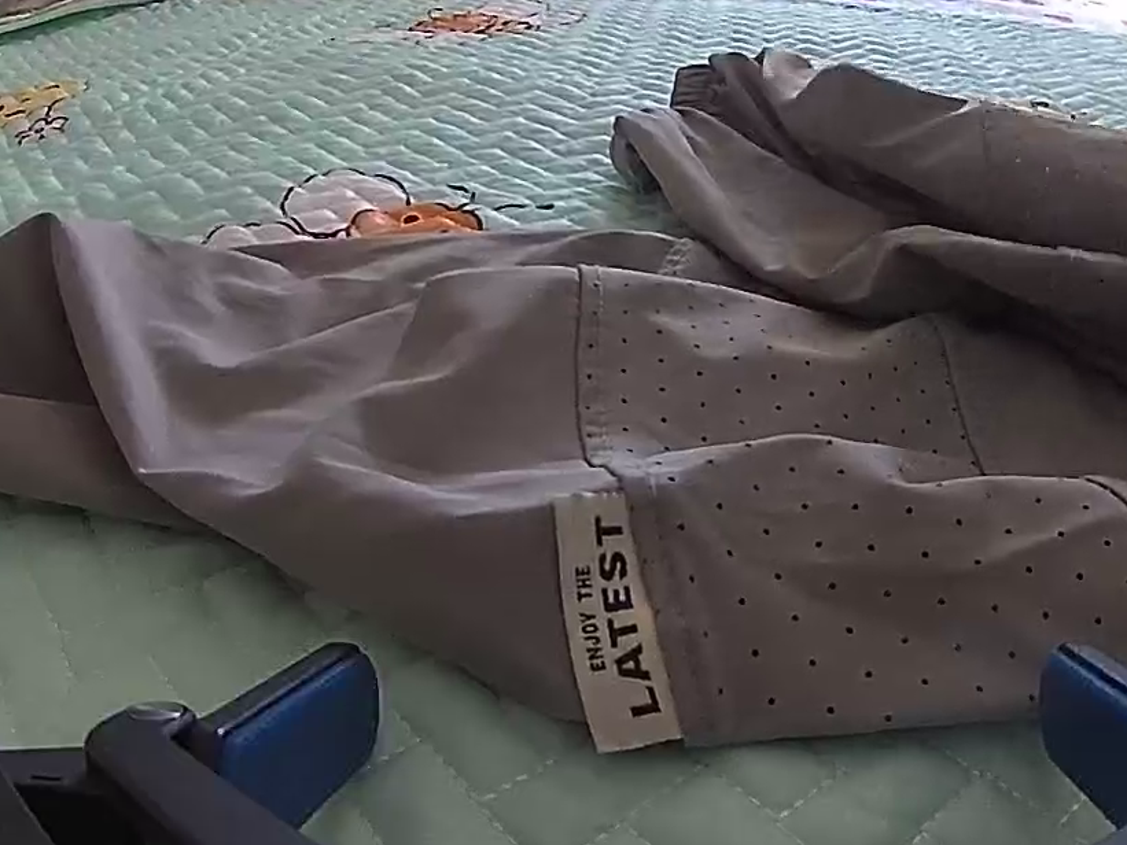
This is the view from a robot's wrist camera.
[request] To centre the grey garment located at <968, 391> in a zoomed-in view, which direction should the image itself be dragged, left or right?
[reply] left
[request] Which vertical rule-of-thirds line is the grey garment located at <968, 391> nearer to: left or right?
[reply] right
